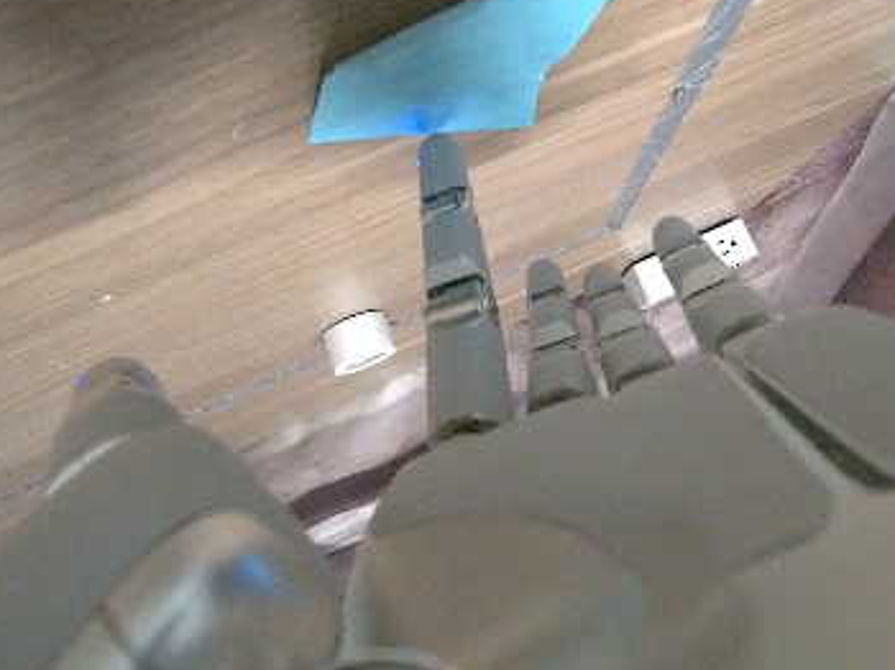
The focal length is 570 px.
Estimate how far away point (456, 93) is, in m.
0.172
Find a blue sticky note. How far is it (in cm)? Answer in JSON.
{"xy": [469, 42], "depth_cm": 15.2}
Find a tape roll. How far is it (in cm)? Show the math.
Position in the image: (359, 341)
Edges: (326, 352), (391, 330)
Span in the image = √((391 - 326)² + (352 - 330)²) = 69 px
Physical span ≈ 4.2 cm
Depth = focal length × physical span / span in the image = 570 × 4.2 / 69 = 34.7 cm
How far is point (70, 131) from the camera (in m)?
0.128
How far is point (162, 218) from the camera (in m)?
0.173
